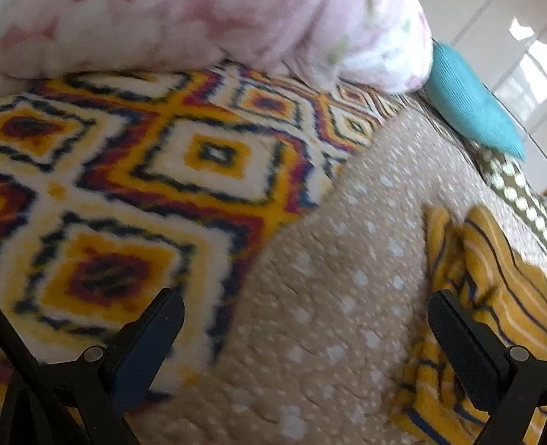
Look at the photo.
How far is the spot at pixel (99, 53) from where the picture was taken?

about 16.6 cm

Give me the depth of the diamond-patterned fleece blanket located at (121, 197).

about 15.4 cm

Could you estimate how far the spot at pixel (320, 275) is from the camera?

about 18.2 cm

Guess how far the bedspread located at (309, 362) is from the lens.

about 14.0 cm

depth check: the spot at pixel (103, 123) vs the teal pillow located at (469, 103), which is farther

the teal pillow located at (469, 103)

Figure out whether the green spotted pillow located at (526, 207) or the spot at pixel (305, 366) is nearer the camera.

the spot at pixel (305, 366)

